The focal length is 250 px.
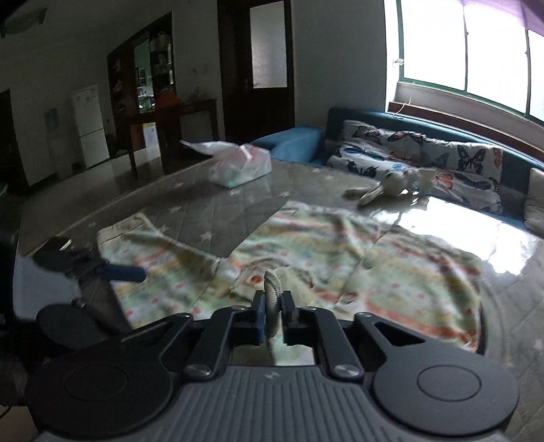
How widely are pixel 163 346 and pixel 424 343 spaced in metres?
0.078

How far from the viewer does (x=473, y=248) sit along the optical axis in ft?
1.049

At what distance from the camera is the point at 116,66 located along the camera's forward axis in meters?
3.054

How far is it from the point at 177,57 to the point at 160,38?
0.613m

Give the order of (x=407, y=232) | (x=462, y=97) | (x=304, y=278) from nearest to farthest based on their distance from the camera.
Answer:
1. (x=304, y=278)
2. (x=407, y=232)
3. (x=462, y=97)

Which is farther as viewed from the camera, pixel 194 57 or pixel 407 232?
pixel 194 57

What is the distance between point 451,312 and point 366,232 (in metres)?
0.176

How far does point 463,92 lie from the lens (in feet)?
5.142

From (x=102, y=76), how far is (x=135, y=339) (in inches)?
203.92

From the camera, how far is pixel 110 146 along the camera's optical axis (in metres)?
3.638

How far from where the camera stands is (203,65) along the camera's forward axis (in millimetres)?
2259

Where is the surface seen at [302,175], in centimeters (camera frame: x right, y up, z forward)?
(7.1, 13.7, 56.7)

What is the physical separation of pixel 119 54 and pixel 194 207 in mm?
4667

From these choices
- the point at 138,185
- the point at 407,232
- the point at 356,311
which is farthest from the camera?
the point at 138,185

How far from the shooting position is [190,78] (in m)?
2.428

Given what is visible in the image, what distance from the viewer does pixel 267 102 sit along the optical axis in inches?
90.87

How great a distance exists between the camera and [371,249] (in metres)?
0.328

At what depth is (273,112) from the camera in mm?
2313

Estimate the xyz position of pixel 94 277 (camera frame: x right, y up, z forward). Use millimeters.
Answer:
(-166, -40, 192)

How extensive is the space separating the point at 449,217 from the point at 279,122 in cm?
220.1

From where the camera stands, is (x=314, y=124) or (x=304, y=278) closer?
(x=304, y=278)

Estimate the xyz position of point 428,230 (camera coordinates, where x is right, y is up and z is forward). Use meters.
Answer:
(0.265, 0.009, 0.369)

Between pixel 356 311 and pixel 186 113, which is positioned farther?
pixel 186 113
